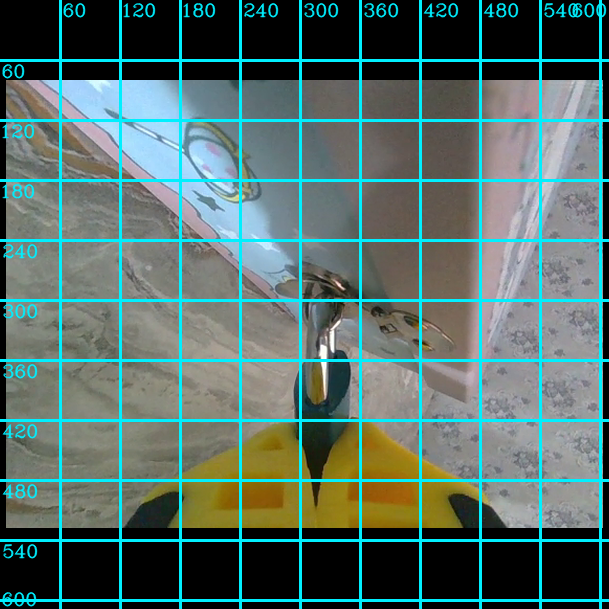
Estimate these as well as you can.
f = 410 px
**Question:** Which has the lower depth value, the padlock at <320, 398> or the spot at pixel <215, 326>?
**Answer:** the padlock at <320, 398>

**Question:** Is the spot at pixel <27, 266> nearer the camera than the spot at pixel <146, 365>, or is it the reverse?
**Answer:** the spot at pixel <27, 266>

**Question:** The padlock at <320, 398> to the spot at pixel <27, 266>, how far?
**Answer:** 61 mm

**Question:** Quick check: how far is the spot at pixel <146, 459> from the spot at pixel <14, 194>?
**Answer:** 86 mm

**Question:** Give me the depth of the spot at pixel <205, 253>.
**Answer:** 117 mm

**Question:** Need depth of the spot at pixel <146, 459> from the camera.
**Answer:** 126 mm

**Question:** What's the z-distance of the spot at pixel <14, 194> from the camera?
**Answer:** 72 mm

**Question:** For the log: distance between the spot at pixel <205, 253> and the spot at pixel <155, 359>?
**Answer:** 33 mm

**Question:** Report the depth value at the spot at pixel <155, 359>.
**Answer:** 115 mm

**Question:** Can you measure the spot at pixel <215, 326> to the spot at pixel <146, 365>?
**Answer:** 26 mm

